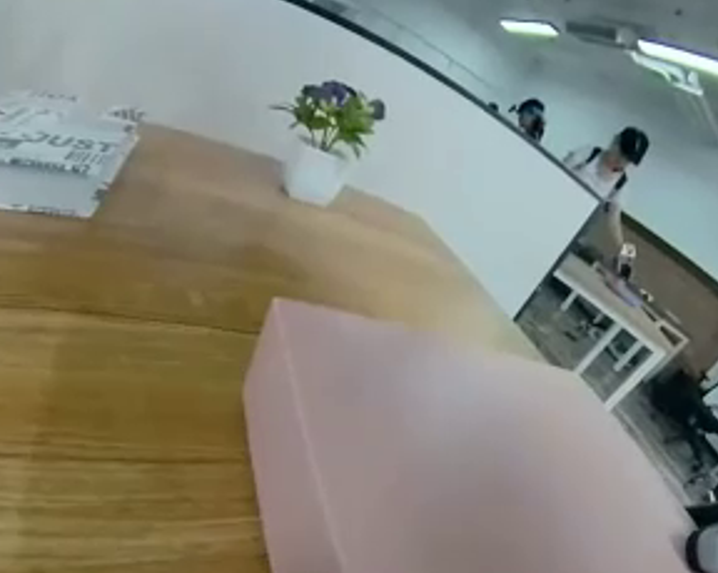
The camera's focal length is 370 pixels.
Query: Measure the straight-line distance from the box at (469,549) to the small potted plant at (325,125).
a: 26.7 cm
b: 47.0 cm
c: 82.9 cm
Result: b
Query: Please tell me the depth of the small potted plant at (325,125) as seen from the camera.
a: 350.7 cm
b: 91.1 cm
c: 46.4 cm
d: 178.7 cm
Result: c
Query: Not the pixel distance, the real one: how far is the spot at pixel (512,80) from the spot at pixel (607,437)?
a: 651.2 cm
b: 346.0 cm
c: 1225.8 cm
d: 2307.4 cm
Result: a
Query: closer one? the box at (469,549) / the spot at pixel (512,80)
a: the spot at pixel (512,80)
b: the box at (469,549)
Result: b
